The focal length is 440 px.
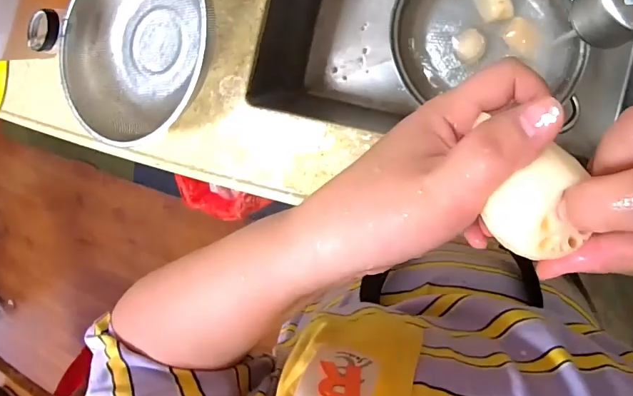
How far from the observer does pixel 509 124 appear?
142 mm

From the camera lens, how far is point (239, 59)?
0.54 metres

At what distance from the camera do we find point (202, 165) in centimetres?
59.5

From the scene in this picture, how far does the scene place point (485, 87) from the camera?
7.36 inches

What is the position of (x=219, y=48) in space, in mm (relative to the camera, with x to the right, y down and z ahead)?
(-134, -186, 541)

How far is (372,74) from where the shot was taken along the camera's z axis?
73.1 centimetres

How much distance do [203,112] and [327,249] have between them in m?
0.43

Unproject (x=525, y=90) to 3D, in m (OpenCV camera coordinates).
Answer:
(0.096, -0.051, 0.186)

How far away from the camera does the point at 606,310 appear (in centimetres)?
73.7

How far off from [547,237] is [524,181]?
0.088 ft

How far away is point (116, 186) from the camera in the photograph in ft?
6.18

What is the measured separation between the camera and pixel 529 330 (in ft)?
0.88

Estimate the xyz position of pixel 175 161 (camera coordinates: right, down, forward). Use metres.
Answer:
(-0.202, -0.047, 0.602)

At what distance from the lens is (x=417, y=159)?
0.18m
